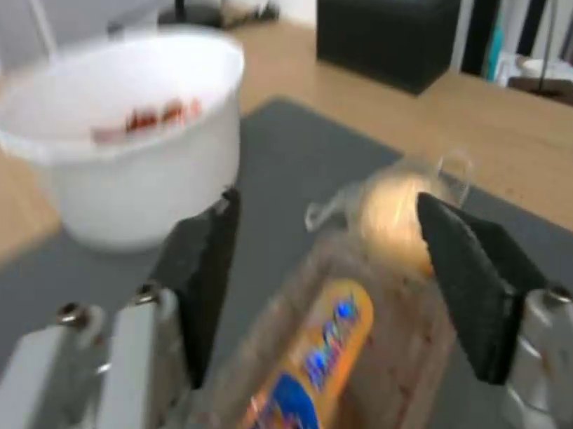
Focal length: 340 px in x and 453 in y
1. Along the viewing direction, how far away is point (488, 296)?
87 mm
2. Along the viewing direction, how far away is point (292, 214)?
354 mm
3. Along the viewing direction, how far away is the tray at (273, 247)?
327 mm
